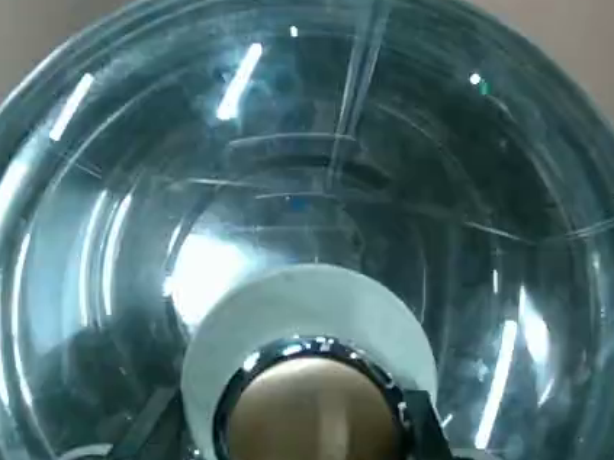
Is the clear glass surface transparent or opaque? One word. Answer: Transparent
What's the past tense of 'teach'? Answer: The past tense of 'teach' is 'taught'.
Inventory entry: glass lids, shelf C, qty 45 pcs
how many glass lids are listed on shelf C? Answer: The entry lists 45 pcs of glass lids on shelf C.
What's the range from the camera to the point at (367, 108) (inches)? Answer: 8.8
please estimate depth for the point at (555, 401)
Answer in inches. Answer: 8.1
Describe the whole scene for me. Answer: A large round piece of clear glass fills most of the view, covered in bright streaky reflections. At the bottom centre is a rounded, brownish metallic piece with a shiny rim, in front of a pale disc. A bit of plain brownish background shows in the top corners.
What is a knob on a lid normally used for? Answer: It gives you something to grip so you can lift the lid or put it back.
